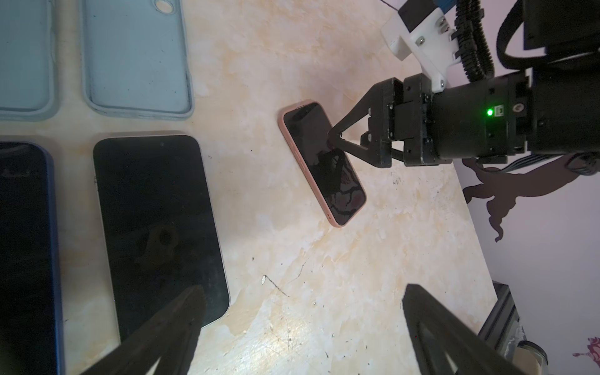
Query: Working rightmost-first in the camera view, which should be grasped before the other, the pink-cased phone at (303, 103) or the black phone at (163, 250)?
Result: the pink-cased phone
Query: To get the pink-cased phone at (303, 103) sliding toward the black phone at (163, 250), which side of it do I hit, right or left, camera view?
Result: right
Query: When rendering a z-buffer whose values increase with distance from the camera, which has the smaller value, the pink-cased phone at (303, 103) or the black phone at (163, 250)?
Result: the black phone
